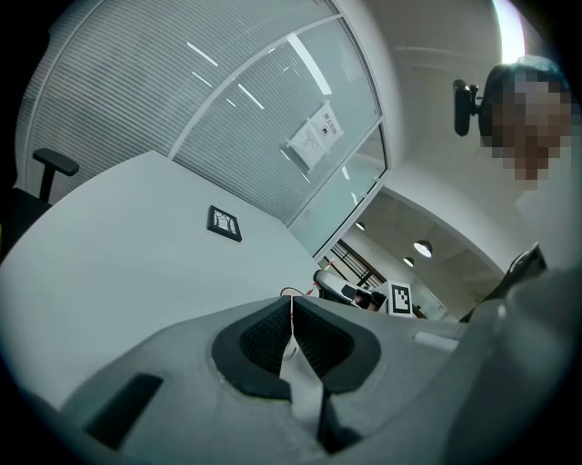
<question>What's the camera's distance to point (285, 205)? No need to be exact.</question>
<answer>120 cm</answer>
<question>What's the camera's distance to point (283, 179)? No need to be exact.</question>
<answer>103 cm</answer>
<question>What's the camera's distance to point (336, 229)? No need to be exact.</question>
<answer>204 cm</answer>
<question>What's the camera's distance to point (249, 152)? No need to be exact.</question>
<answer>78 cm</answer>
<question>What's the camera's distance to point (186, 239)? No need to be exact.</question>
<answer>27 cm</answer>
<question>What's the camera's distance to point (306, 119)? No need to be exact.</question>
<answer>80 cm</answer>
